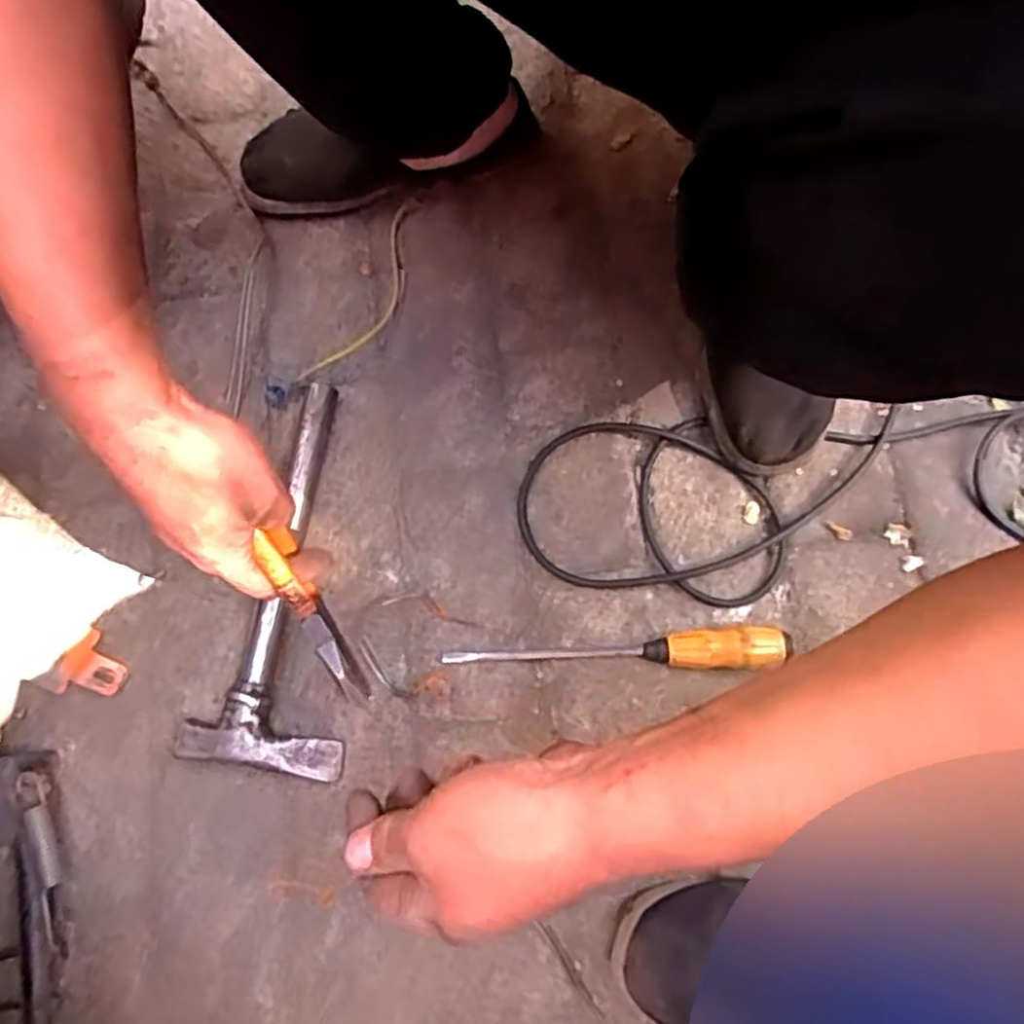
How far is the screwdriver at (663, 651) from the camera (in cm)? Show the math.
Edges: (445, 653), (790, 653)
Physical size across the view ≈ 26.1 cm
Size in pixels = 790 − 445 = 345 px
Focal length ≈ 730 px
Distance = focal length × physical size / size in pixels = 730 × 26.1 / 345 = 55.2 cm
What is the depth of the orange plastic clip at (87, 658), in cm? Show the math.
Edges: (40, 686), (98, 630)
Physical size across the view ≈ 6.2 cm
Size in pixels = √((98 − 40)² + (686 − 630)²) = 81 px
Distance = focal length × physical size / size in pixels = 730 × 6.2 / 81 = 55.9 cm
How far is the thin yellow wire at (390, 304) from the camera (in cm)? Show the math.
Edges: (410, 202), (302, 383)
Physical size across the view ≈ 18.4 cm
Size in pixels = √((410 − 302)² + (383 − 202)²) = 211 px
Distance = focal length × physical size / size in pixels = 730 × 18.4 / 211 = 63.7 cm
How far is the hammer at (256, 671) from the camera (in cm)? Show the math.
Edges: (321, 382), (253, 767)
Physical size across the view ≈ 30.8 cm
Size in pixels = √((321 − 253)² + (767 − 382)²) = 391 px
Distance = focal length × physical size / size in pixels = 730 × 30.8 / 391 = 57.5 cm
